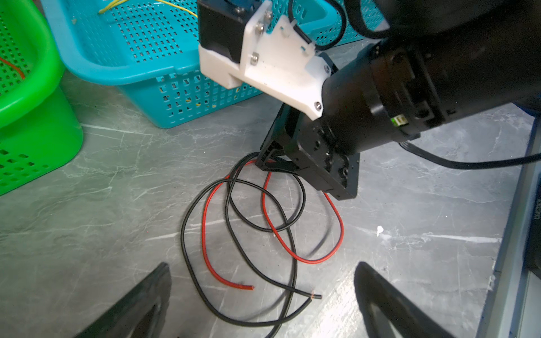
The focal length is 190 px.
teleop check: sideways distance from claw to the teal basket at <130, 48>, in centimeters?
20.2 left
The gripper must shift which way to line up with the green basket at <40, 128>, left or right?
left
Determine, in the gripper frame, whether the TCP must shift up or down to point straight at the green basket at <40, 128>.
up
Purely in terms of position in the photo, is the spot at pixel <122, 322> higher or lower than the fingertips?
lower
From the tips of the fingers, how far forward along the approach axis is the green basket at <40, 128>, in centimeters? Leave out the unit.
8.3
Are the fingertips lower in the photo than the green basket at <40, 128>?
yes
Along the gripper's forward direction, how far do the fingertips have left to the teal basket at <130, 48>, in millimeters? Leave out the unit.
267
